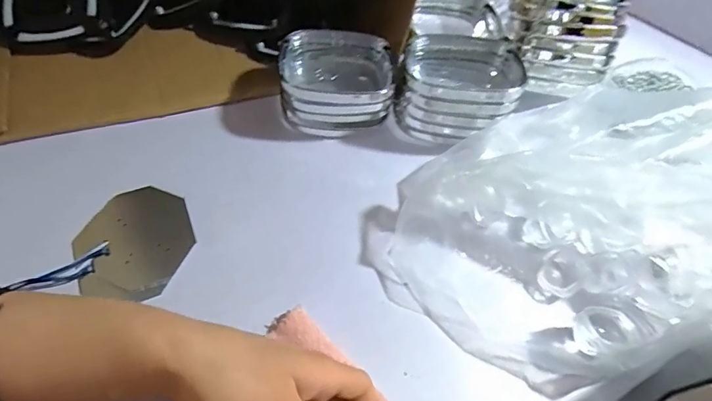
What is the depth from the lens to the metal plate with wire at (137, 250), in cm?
37.0
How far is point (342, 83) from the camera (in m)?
0.433
